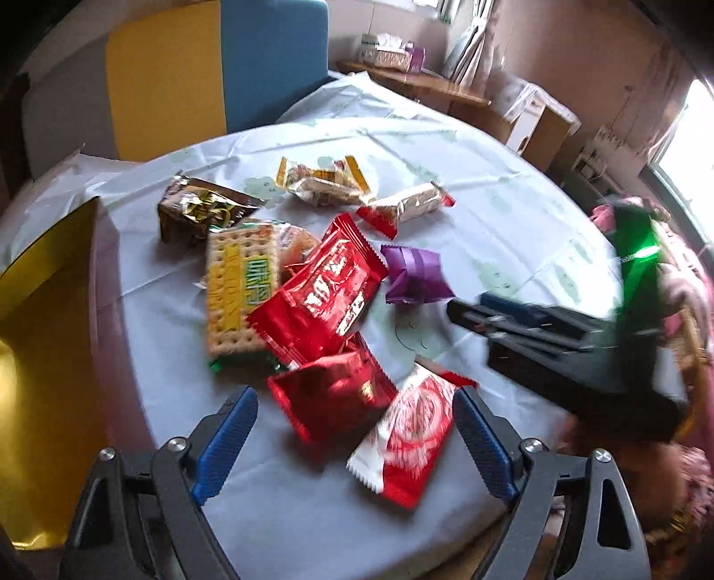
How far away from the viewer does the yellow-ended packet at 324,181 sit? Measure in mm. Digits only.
265
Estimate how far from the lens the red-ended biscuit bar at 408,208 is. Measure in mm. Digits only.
274
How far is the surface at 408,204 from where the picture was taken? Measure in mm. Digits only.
273
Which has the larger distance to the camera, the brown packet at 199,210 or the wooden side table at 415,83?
wooden side table
